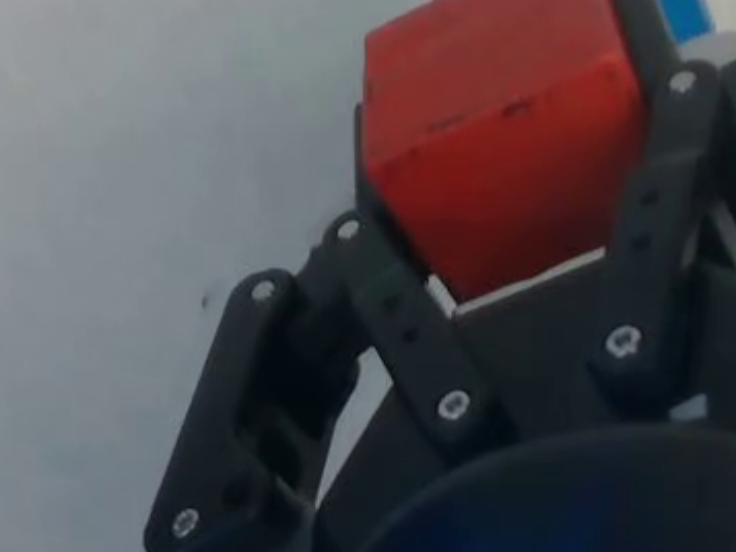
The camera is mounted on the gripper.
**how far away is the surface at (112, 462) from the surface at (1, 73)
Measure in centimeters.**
Estimated: 17.8 cm.

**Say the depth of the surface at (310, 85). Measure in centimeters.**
Somewhere near 41.0 cm.

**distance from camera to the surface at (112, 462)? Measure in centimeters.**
Roughly 51.9 cm from the viewpoint.

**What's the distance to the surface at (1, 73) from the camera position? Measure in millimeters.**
Looks like 415 mm.

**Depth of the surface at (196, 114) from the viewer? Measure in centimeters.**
Maybe 41.9 cm.

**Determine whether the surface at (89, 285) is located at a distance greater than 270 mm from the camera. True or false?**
true

